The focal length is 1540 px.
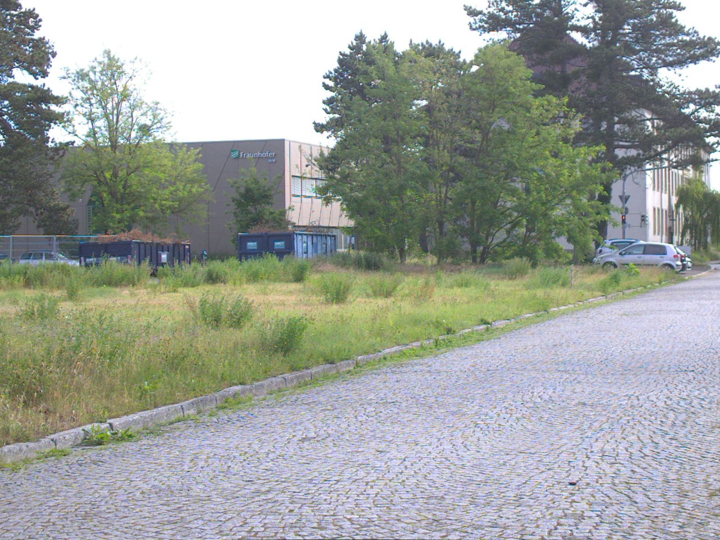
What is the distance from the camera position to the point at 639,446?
11.9 meters

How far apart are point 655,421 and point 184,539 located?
20.9 feet

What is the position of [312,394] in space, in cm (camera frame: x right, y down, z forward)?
(-51, 133, 1653)

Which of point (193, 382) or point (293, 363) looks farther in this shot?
point (293, 363)

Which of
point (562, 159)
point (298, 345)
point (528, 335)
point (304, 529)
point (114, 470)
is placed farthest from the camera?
point (562, 159)

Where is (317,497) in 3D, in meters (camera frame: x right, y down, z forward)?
(-0.26, 1.40, 9.55)

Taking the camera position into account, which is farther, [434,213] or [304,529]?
[434,213]

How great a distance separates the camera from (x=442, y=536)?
26.9 feet

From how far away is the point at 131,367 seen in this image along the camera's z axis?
616 inches

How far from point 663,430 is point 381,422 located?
2.44 metres

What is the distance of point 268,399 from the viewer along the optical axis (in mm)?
16387

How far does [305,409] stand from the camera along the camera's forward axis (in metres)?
14.9

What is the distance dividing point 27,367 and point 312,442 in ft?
12.1

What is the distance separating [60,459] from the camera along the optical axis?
11.9 m

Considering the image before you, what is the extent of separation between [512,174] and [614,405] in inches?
2042

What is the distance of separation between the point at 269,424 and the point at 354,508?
4.78 m

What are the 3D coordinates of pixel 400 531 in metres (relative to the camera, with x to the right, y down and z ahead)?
(0.22, 1.39, 8.28)

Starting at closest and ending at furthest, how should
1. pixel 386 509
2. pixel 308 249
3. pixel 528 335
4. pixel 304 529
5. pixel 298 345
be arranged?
pixel 304 529 < pixel 386 509 < pixel 298 345 < pixel 528 335 < pixel 308 249

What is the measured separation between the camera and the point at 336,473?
1048 centimetres

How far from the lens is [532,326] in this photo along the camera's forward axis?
29393 mm

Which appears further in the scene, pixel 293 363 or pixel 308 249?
pixel 308 249

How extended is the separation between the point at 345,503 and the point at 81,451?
3.68 meters

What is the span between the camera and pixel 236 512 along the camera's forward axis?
29.1 feet
